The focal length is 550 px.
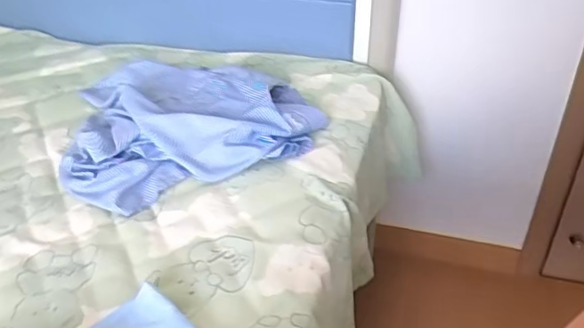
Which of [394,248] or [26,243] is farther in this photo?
[394,248]

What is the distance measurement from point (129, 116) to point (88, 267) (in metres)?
0.293

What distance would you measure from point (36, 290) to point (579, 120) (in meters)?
1.134

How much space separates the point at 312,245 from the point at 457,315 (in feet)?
3.262

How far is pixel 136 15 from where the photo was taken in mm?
1335

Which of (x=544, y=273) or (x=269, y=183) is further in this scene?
(x=544, y=273)

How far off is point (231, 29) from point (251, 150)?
0.545m

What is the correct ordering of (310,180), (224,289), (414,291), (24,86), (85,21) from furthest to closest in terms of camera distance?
(414,291) > (85,21) > (24,86) > (310,180) > (224,289)

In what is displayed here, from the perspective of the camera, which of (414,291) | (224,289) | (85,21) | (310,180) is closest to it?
(224,289)

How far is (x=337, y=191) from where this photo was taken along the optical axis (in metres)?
0.809

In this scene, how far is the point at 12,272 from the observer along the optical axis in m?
0.695

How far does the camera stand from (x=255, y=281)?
25.82 inches

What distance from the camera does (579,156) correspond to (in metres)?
1.290

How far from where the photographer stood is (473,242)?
1442 millimetres

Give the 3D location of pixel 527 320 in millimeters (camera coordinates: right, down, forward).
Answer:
(645, 428, 1507)

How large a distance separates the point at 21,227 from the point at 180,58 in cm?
54.7

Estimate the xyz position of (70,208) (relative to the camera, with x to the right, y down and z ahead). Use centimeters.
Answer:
(-31.9, 6.4, 79.3)

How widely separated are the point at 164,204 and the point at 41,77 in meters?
0.529

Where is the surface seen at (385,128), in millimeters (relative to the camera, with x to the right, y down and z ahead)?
(194, -72, 1134)

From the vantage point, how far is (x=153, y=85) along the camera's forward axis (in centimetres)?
102.4

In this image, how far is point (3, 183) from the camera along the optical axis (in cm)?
85.7

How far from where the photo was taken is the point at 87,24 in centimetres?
139.2
